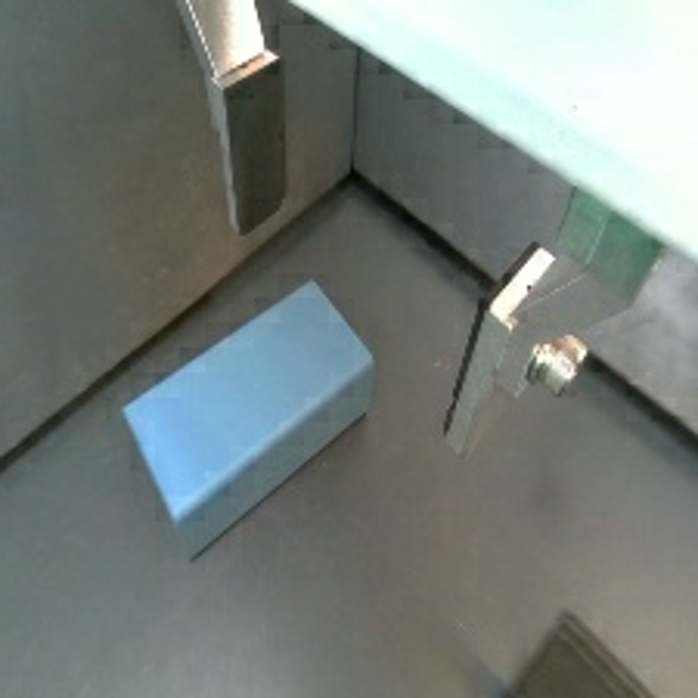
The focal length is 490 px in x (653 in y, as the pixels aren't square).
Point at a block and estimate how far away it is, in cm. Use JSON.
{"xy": [228, 429], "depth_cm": 20.1}
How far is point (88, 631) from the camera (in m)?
0.19
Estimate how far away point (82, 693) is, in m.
0.18
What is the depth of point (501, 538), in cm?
21.7
